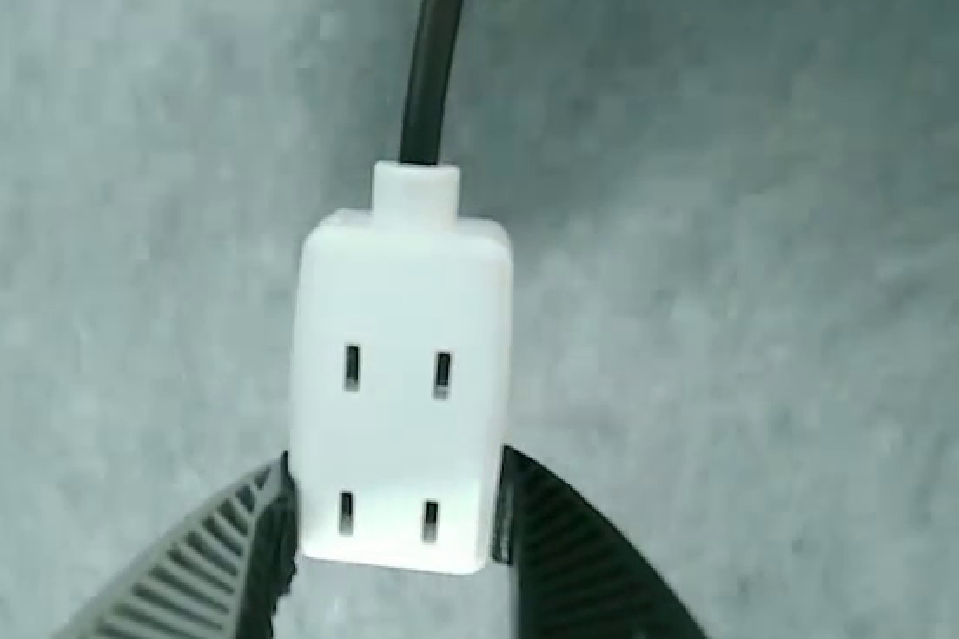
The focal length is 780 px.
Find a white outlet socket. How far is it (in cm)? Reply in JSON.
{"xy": [403, 365], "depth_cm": 10.9}
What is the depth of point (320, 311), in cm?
10.9
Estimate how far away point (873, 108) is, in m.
0.157
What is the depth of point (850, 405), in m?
0.179
